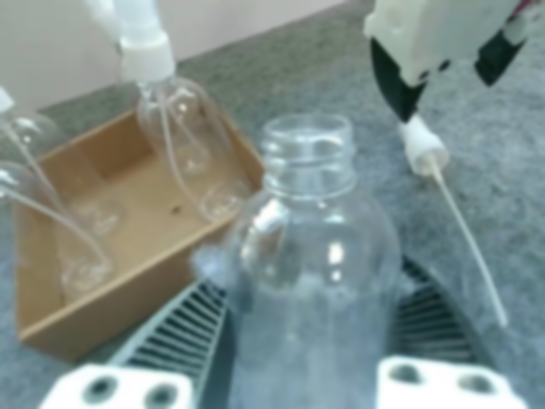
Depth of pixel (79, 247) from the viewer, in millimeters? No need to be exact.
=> 273 mm.
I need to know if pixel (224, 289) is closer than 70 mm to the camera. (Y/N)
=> N.
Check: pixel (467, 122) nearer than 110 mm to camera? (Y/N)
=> N.
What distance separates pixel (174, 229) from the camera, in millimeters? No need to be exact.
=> 263 mm.
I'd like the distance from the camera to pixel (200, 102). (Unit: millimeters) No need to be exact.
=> 203 mm.
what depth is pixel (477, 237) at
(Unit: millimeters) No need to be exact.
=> 209 mm.
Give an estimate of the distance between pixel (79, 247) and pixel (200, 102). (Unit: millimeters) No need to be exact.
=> 147 mm.
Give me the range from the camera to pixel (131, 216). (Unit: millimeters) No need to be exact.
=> 282 mm.
